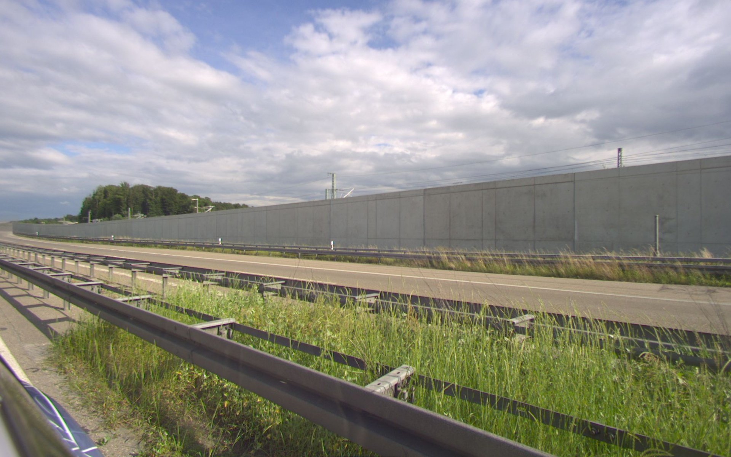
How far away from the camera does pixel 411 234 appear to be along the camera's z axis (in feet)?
94.7

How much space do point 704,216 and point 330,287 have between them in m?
18.6

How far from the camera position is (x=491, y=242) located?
24774mm

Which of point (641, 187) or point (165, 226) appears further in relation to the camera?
point (165, 226)

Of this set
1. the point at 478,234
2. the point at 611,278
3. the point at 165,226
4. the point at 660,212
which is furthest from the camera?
the point at 165,226

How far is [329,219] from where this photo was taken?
3483 cm

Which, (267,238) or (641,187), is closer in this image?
(641,187)

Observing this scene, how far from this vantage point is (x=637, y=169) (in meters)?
19.7

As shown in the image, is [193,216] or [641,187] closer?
[641,187]

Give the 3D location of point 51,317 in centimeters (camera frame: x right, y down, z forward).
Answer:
(-546, 155, 672)

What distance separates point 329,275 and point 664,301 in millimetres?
10524

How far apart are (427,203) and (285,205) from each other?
17.0 m

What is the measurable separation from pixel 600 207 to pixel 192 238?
4702 cm

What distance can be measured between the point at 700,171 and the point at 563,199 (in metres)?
6.01

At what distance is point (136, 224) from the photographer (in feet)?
203

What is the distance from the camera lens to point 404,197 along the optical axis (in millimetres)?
29436

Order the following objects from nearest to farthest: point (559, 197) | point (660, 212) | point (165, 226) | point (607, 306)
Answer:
point (607, 306) < point (660, 212) < point (559, 197) < point (165, 226)

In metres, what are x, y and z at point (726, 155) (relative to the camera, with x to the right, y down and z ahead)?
(16.91, -3.22, 17.52)

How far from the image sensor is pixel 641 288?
1191 centimetres

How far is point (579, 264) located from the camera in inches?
627

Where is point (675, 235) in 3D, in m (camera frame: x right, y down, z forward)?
(15.56, 0.38, 18.70)

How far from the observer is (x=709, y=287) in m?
12.6

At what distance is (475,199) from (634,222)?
883cm
